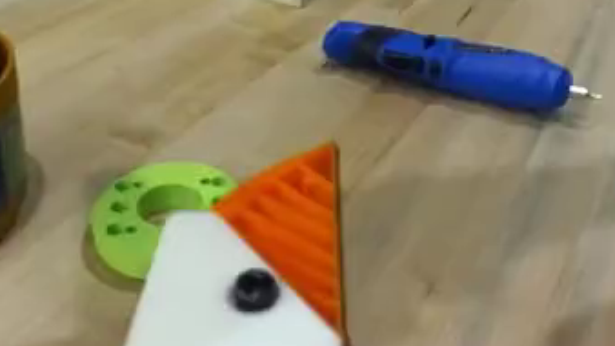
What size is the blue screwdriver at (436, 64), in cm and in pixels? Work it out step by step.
Physical size: about 23.7 cm
Edge pixels: (325, 43), (599, 95)
Size in pixels = sqrt((599 - 325)^2 + (95 - 43)^2) = 279 px
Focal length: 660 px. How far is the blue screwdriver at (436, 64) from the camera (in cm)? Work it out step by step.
Depth = focal length * physical size / size in pixels = 660 * 23.7 / 279 = 56.1 cm
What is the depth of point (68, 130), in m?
0.476
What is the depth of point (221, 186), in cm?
41.3
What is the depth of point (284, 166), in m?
0.180
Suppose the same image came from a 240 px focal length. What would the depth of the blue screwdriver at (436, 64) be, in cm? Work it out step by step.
Depth = focal length * physical size / size in pixels = 240 * 23.7 / 279 = 20.4 cm
